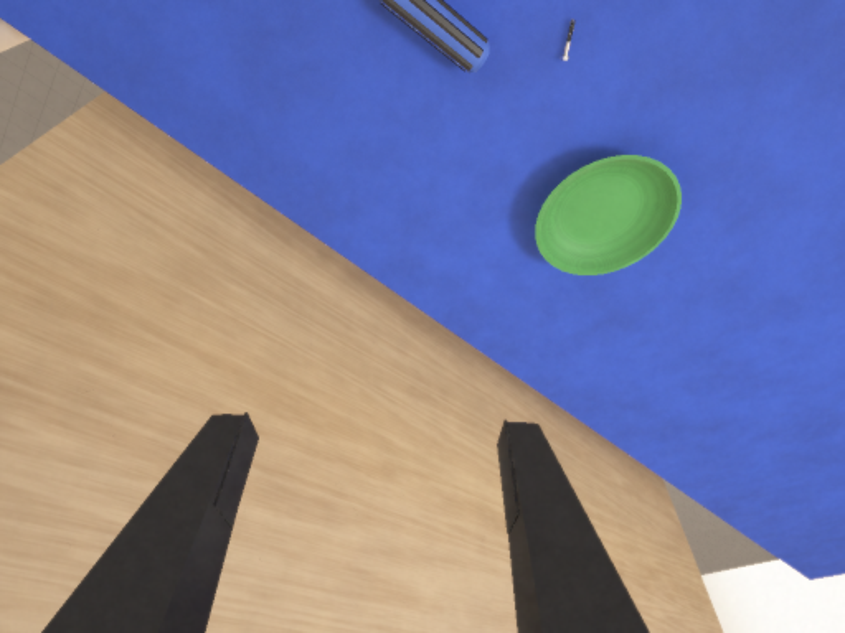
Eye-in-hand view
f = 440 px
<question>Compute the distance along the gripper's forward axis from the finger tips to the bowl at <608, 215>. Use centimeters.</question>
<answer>24.9 cm.</answer>
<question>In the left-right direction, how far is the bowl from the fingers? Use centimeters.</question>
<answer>Right: 16.0 cm.</answer>
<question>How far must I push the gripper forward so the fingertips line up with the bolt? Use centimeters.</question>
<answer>24.8 cm.</answer>
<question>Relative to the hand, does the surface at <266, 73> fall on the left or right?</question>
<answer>Left.</answer>
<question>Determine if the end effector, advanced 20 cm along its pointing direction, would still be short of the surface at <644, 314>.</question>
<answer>Yes.</answer>
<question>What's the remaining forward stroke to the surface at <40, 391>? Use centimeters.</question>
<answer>16.3 cm.</answer>
